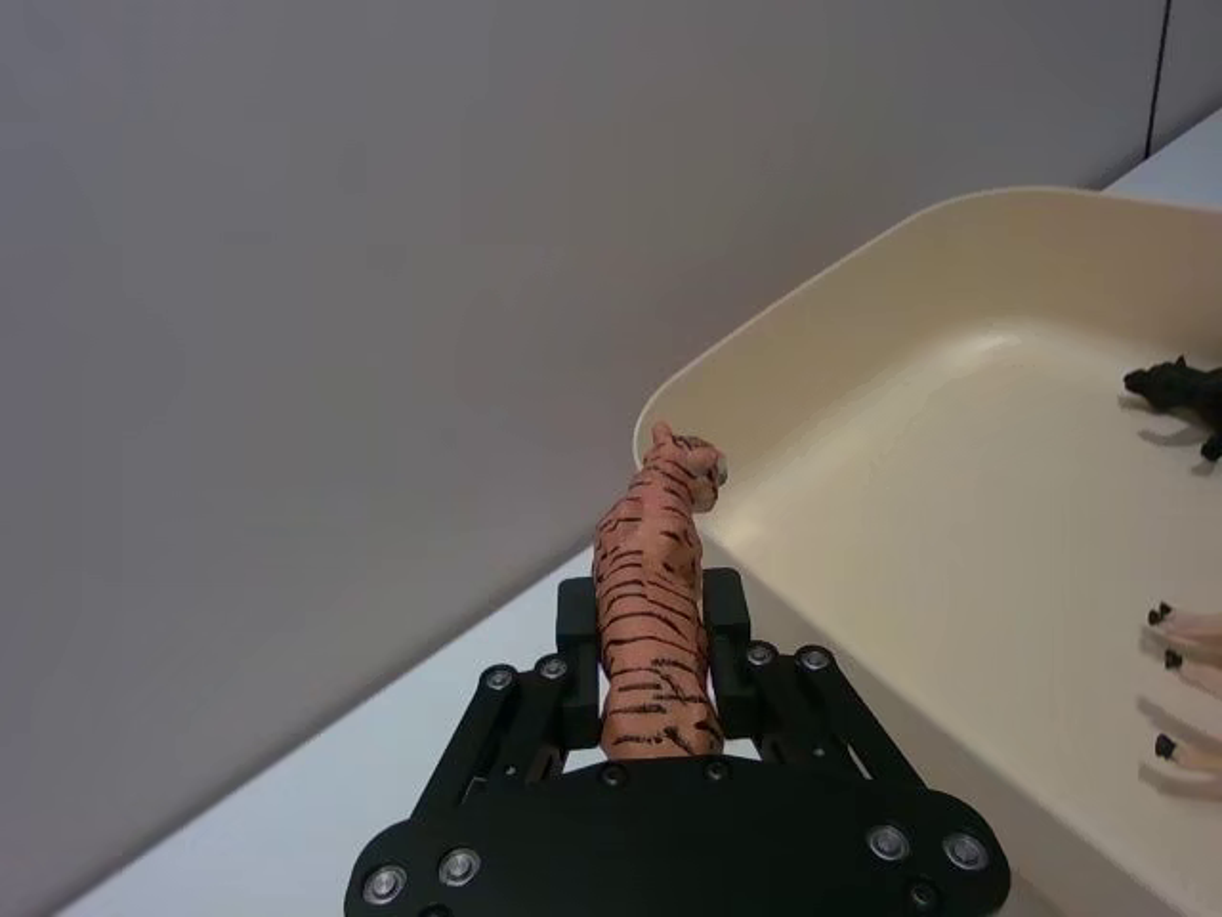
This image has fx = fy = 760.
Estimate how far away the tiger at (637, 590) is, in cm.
15.9
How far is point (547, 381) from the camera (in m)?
0.316
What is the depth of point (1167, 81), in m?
0.472
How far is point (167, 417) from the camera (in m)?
0.241
